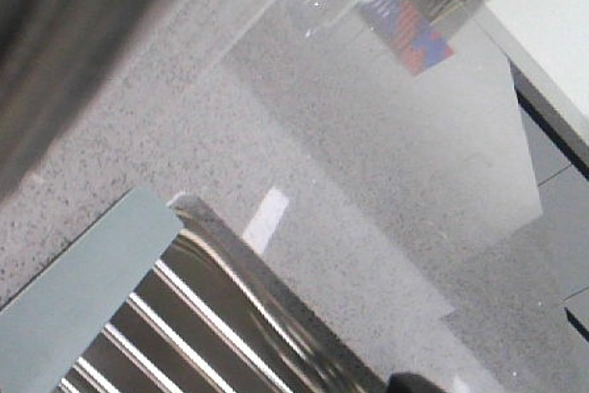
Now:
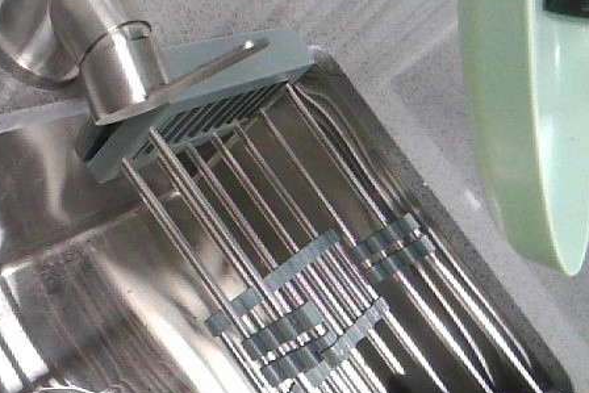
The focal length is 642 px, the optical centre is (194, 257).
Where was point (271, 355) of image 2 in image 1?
out of view
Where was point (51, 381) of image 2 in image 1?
out of view
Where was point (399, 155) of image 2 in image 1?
[303, 304]
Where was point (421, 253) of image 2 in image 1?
out of view
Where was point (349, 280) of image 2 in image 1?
out of view
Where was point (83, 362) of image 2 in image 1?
out of view
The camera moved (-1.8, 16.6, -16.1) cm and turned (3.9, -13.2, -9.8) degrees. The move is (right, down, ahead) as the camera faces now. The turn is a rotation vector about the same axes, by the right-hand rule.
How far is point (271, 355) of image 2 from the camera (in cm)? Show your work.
Match in image 1: out of view, so can't triangulate
Depth by eye ≈ 41.7 cm
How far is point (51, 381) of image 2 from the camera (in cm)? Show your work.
Match in image 1: out of view, so can't triangulate
Depth by eye ≈ 48.3 cm
